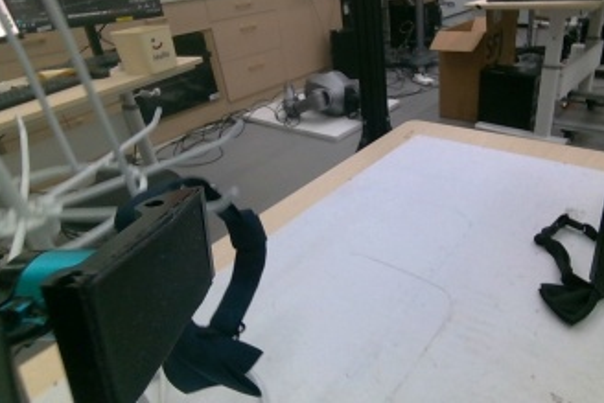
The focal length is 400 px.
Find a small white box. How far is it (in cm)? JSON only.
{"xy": [142, 43], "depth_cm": 134.8}
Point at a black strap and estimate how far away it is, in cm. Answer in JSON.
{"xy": [571, 297], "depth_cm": 35.6}
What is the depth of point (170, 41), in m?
1.443
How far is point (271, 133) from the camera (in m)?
2.559
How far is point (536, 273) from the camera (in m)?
0.402
